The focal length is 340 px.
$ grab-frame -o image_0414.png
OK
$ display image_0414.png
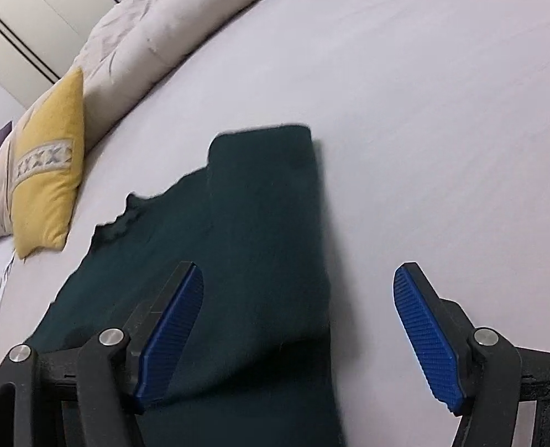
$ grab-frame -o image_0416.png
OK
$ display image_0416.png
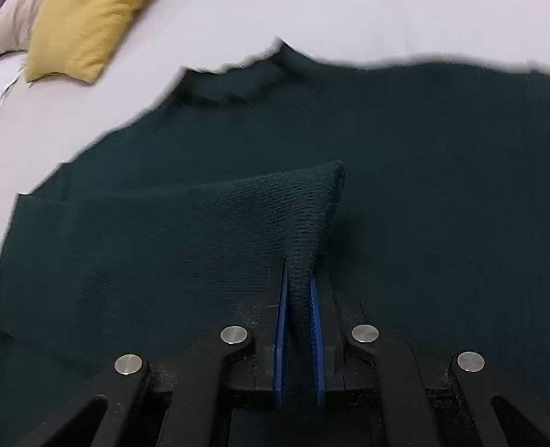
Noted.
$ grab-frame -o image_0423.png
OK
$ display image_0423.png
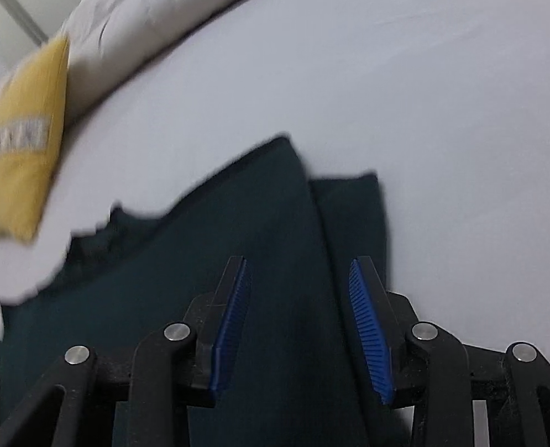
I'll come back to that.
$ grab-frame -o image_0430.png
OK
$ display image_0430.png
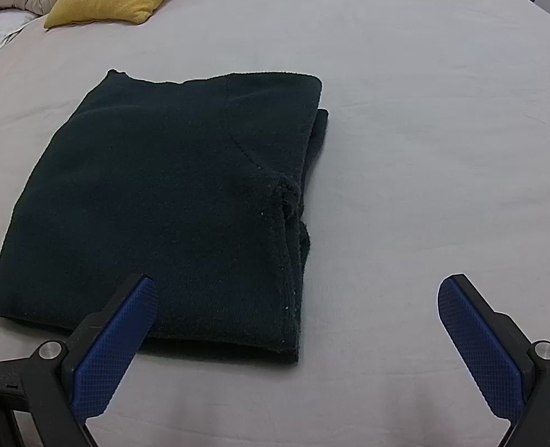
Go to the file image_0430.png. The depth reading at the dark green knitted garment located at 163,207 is 19.7 centimetres.
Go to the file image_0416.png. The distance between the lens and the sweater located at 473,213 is 14.2 centimetres.
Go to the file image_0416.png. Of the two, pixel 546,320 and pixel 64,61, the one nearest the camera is pixel 546,320.
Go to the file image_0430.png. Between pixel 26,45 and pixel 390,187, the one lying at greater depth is pixel 26,45.
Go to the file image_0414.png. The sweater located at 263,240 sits 20.1 centimetres from the camera.
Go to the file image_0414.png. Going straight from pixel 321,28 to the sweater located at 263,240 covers 26.9 centimetres.
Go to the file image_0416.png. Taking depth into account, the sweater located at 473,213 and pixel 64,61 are 52.2 centimetres apart.
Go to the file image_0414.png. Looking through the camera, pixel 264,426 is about 15.9 centimetres away.
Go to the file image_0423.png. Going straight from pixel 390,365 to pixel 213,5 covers 51.3 centimetres.
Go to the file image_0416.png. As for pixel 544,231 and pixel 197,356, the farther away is pixel 544,231.
